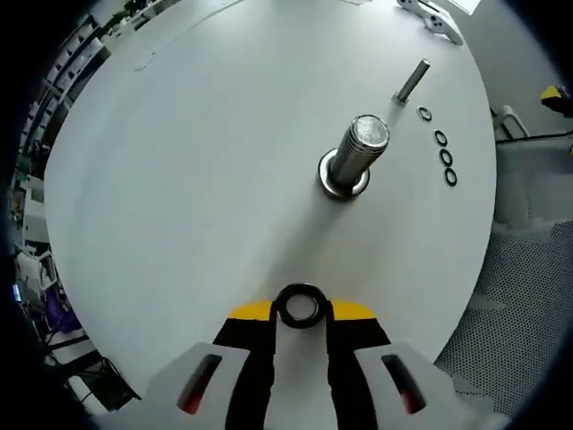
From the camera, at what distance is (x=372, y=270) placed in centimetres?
13.0

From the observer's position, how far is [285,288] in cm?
12.5

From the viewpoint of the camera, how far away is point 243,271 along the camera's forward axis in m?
0.129

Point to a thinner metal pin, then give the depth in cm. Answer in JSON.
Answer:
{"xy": [410, 80], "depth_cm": 11.5}

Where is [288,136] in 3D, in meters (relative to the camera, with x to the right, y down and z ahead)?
(-0.008, -0.065, 0.142)

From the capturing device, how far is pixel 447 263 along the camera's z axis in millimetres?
131

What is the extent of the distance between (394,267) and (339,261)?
0.150 ft

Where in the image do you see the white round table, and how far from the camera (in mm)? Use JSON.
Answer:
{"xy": [179, 179], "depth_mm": 137}

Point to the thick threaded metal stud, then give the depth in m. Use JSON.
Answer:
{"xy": [356, 154], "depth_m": 0.081}

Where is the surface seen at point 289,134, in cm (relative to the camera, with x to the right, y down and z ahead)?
(-0.7, -6.7, 14.2)

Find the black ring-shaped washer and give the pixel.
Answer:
[301, 305]

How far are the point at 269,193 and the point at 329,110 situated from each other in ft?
0.298

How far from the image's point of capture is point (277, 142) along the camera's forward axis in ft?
0.463

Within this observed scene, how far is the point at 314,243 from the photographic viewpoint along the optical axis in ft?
0.434

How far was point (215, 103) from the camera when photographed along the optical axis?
0.147 m

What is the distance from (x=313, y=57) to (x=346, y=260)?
0.694 ft

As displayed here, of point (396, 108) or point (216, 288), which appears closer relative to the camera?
point (216, 288)

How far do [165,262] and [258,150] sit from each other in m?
0.123

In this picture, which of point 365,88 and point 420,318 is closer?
point 420,318

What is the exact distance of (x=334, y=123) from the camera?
144 mm
